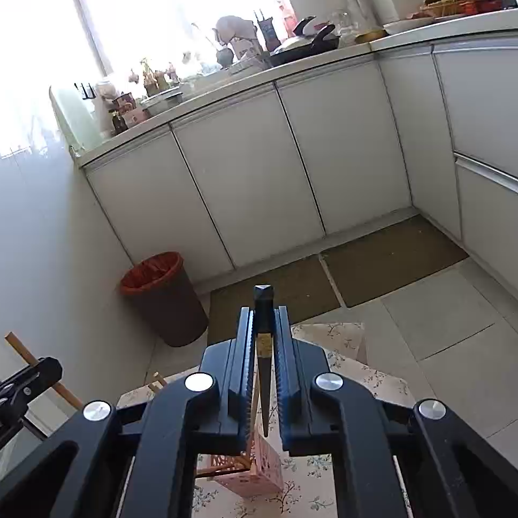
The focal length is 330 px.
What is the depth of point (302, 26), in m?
1.186
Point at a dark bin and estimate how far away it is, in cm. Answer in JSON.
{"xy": [155, 286], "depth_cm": 105.9}
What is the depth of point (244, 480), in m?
0.350
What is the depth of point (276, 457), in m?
0.426
